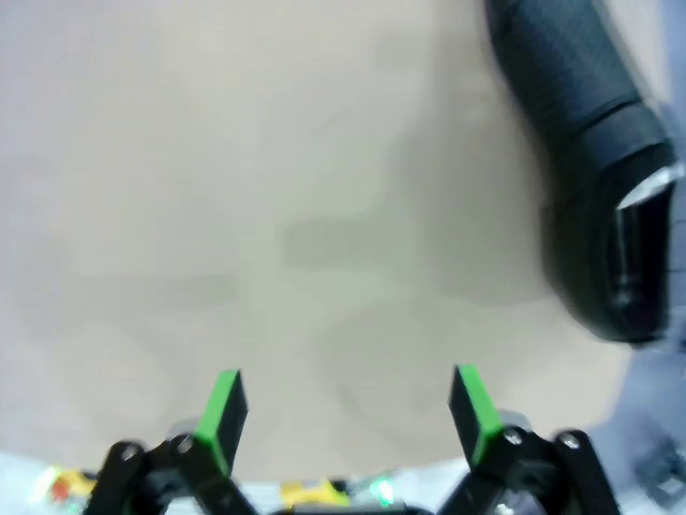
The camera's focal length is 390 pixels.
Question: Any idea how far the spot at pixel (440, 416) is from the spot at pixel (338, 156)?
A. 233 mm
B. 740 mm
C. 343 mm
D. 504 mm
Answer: A

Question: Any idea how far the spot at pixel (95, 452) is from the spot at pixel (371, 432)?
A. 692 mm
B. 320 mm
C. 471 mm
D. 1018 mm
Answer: B

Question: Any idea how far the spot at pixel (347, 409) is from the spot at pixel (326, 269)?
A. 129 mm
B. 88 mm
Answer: A

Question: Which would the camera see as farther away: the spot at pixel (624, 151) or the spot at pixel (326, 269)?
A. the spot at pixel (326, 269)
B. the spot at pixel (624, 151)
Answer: A

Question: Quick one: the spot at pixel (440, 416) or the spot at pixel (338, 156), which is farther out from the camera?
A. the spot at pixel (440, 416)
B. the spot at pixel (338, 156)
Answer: A

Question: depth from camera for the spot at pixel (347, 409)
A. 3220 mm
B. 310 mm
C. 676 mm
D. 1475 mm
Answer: B

